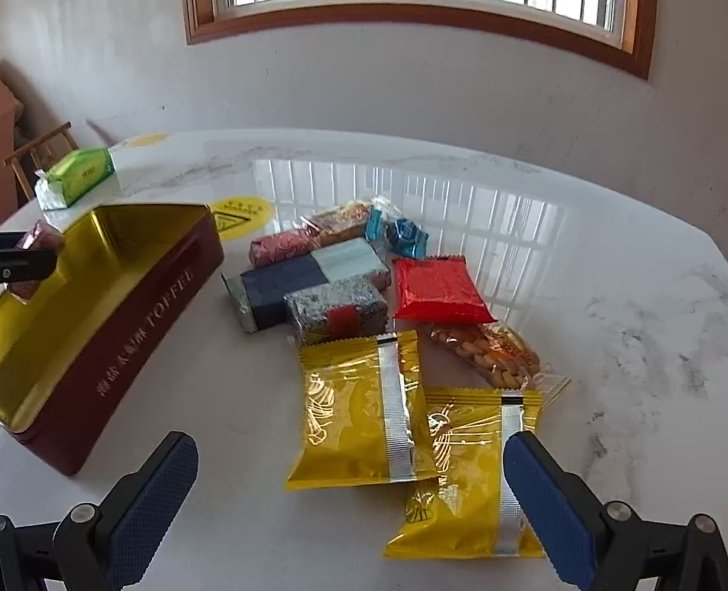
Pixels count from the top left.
Q: Checking: how far is the grey patterned packet at x=338, y=305 from the navy packet at x=287, y=285? A rough figure will do.
A: 5 cm or so.
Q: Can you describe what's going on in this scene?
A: A robot gripper is facing a glossy white marbled table with a pile of wrapped snacks in many colours on it. An open tin with a gold-coloured inside stands on the left, and part of another gripper is holding a wrapped item over it. Behind the table are a pale wall and a window with a wooden frame.
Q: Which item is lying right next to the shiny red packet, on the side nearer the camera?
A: A clear bag of what look like nuts is lying next to the red packet on the side nearer the camera.
Q: Is it the case that the peanut bag at x=486, y=356 lies farther from the camera than the navy packet at x=287, y=285?
A: no
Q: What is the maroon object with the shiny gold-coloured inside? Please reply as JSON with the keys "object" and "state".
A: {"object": "toffee tin", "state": "open"}
